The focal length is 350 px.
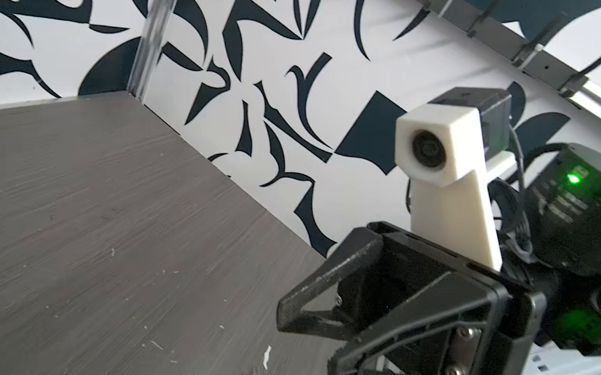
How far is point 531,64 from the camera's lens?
0.57 meters

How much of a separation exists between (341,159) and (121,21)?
1.713 feet

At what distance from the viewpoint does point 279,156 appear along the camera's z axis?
766 mm

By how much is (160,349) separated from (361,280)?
0.962 ft

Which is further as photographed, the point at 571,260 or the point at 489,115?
the point at 571,260

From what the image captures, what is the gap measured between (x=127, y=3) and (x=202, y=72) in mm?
191

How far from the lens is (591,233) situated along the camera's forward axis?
0.711 ft

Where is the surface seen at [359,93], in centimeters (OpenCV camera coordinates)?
(10.3, -16.2, 68.1)

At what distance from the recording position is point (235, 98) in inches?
29.96

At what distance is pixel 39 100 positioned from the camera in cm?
60.6

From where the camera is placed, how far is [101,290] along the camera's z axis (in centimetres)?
39.4

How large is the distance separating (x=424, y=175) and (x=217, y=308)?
0.38 meters

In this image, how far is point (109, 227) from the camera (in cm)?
46.7

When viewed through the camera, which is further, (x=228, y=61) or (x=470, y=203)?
(x=228, y=61)

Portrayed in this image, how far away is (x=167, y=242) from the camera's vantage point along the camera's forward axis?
51.0 cm

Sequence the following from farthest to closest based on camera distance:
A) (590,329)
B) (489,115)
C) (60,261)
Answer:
(60,261), (590,329), (489,115)

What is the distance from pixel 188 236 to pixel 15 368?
280mm

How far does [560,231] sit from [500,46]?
432 mm

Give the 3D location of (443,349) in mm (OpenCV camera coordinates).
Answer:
(68, 75, 180)

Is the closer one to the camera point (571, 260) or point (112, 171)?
point (571, 260)

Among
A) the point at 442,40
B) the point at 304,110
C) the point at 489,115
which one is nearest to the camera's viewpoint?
the point at 489,115

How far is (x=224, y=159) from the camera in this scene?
0.81 metres

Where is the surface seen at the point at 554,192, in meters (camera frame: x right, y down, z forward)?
(0.145, 0.004, 0.227)
